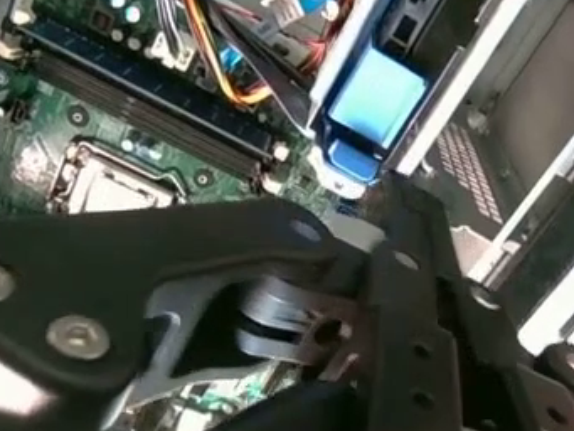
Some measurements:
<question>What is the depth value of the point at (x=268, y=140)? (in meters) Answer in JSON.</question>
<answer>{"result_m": 0.364}</answer>
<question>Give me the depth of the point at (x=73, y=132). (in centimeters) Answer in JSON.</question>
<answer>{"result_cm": 38.8}</answer>
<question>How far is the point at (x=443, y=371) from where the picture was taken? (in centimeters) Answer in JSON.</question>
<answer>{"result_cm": 8.9}</answer>
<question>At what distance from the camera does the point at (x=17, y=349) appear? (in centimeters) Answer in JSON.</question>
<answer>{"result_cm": 6.9}</answer>
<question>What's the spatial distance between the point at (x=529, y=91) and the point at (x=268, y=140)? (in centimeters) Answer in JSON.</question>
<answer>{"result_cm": 13.7}</answer>
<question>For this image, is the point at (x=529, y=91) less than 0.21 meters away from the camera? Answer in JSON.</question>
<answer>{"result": false}</answer>
